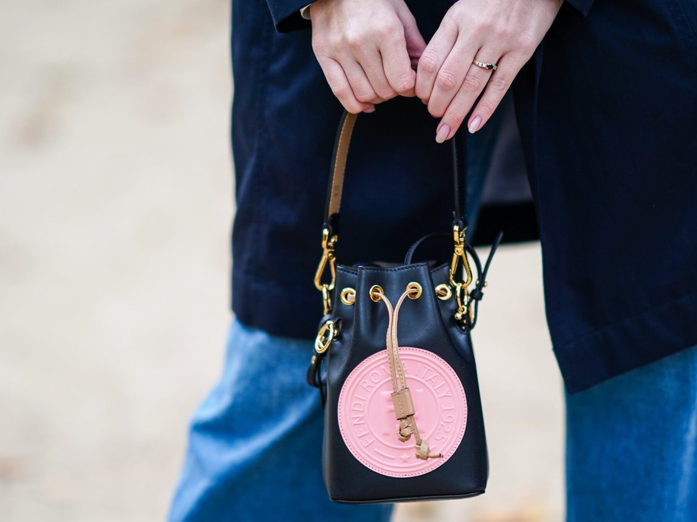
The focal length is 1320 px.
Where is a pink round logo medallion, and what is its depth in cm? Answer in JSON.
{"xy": [381, 415], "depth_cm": 100.3}
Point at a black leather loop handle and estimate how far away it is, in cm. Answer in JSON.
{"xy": [342, 164], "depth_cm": 103.2}
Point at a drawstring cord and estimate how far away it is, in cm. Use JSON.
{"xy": [401, 375], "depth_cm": 98.8}
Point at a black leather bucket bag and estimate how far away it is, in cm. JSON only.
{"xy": [401, 364], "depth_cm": 99.0}
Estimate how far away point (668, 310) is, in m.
1.028
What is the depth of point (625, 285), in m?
1.035
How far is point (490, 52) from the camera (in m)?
0.964
